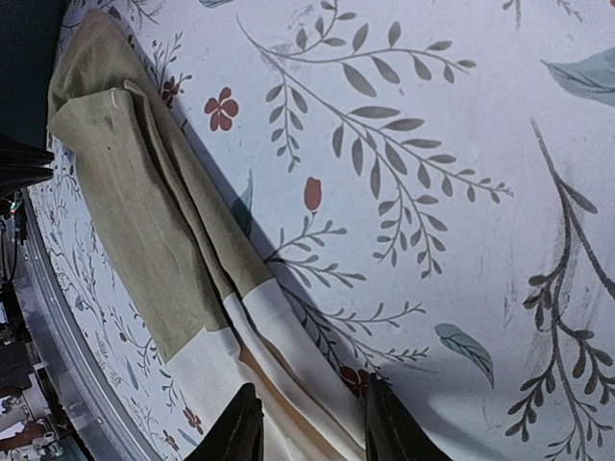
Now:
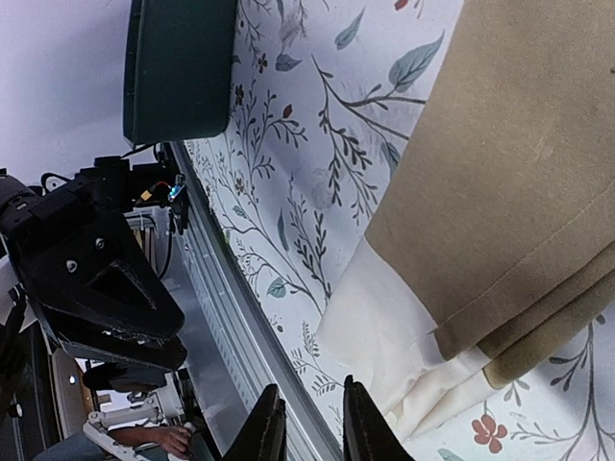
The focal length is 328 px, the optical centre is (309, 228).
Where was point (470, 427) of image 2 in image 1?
[184, 414]
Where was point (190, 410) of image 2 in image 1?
[56, 409]
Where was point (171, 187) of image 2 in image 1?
[11, 202]
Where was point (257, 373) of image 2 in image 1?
[83, 369]
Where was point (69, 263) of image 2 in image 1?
out of view
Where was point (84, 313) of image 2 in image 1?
out of view
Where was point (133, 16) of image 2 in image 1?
out of view
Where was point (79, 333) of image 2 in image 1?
out of view
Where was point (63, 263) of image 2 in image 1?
out of view
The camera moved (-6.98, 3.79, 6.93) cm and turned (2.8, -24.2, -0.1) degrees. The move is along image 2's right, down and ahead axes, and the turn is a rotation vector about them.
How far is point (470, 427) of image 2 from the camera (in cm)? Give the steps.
In image 1: (184, 414)
Lens distortion: too large to triangulate
Depth: about 10.9 cm
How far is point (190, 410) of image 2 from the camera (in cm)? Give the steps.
In image 1: (56, 409)
Lens distortion: too large to triangulate
Depth: about 83.7 cm
